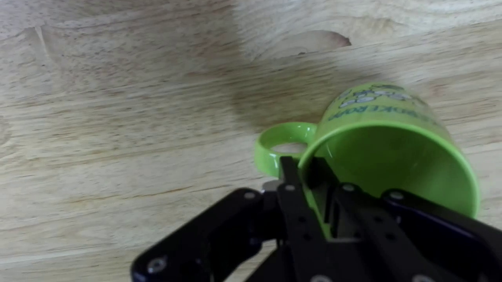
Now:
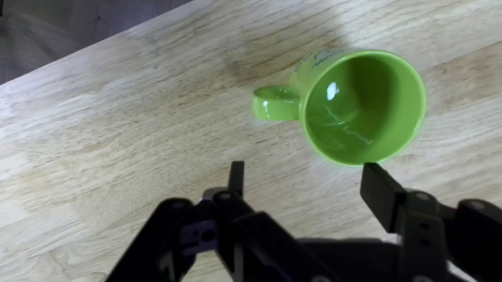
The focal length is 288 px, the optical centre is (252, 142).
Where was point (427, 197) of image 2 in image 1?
on the gripper
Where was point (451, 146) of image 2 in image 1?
[447, 18]
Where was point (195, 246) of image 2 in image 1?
on the gripper
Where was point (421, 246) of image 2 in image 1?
on the gripper
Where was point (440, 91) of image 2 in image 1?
out of view
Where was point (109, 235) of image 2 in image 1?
out of view
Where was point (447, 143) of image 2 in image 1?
[442, 12]
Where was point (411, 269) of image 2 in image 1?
on the gripper
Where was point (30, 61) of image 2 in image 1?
out of view
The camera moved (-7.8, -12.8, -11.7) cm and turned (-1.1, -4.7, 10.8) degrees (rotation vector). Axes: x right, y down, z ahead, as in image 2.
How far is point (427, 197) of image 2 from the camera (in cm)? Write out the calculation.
Match in image 1: it moves with the camera, so can't triangulate
Depth ≈ 12.1 cm
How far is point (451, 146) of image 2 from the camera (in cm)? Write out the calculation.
Match in image 1: (447, 18)
Lens distortion: small
Corrected for the turn = (447, 18) rotated by (1.1, 4.7, -10.8) degrees = (456, -35)
Parallax in y = -35 - 146 = -181 px
Pixels from centre = -35 - 142 = -177 px
Depth = (focal length * move down - pixels from centre * move ahead) / parallax = (288 * (-12.8) - (-177) * (-11.7)) / (-181) = (-3686.4 - 2070.9) / (-181) = -5757.3 / (-181) = 31.8 cm
